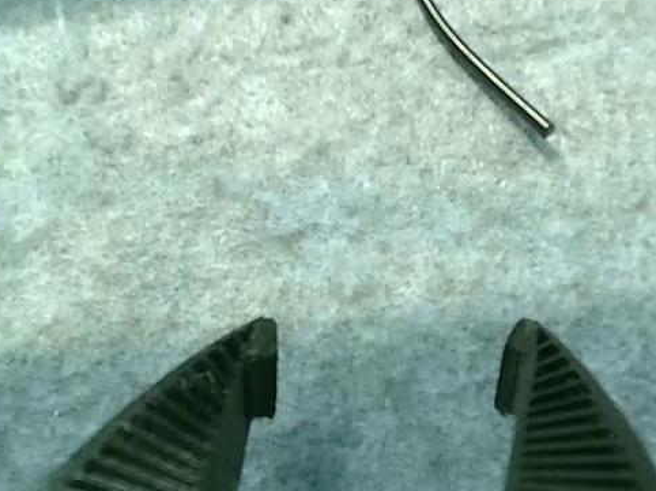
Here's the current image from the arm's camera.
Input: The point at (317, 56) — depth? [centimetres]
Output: 14.9
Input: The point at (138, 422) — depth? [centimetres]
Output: 9.5
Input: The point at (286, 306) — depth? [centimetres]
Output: 14.0
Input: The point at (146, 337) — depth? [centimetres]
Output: 14.0
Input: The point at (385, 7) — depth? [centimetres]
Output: 15.1
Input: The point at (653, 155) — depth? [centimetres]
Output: 14.3
